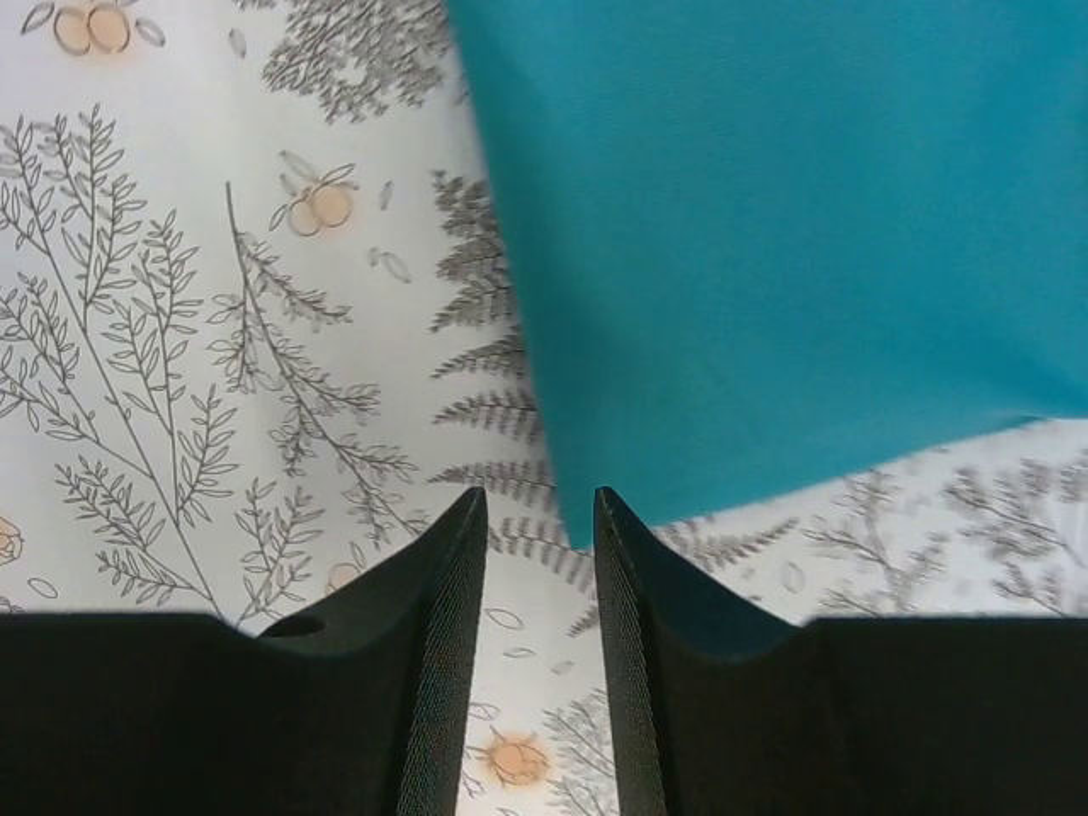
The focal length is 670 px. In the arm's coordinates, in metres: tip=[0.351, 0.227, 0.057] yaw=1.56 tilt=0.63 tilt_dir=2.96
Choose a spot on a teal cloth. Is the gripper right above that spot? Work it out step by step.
Teal cloth: at (794, 220)
Where the gripper would land: (523, 448)
Error right in the image: about 0.068 m
Error up in the image: about 0.062 m
Image right, in the arm's axes = (cos(yaw), sin(yaw)) = (cos(1.56), sin(1.56)) = (0.011, 1.000)
Image up, in the arm's axes = (-sin(yaw), cos(yaw)) = (-1.000, 0.011)
Move = error right * image right + error up * image up = 0.068 * (0.011, 1.000) + 0.062 * (-1.000, 0.011) = (-0.061, 0.069) m
Target = tip + move = (0.351, 0.227) + (-0.061, 0.069) = (0.290, 0.296) m
Distance to move = sqrt((-0.061)^2 + 0.069^2) = 0.092 m
Lined up (within 0.02 m)? 0.092 >= 0.02, so no
